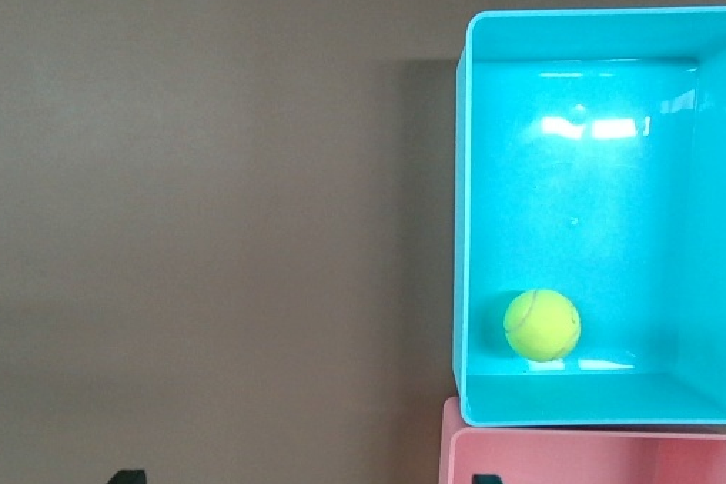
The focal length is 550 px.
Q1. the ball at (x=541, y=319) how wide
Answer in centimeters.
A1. About 6.5 cm.

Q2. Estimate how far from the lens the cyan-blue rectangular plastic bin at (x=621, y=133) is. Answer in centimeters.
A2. About 51.4 cm.

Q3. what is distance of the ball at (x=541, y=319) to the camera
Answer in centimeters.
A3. About 48.4 cm.

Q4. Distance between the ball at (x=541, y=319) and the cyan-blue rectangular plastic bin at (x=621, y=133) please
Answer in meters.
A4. About 0.195 m.

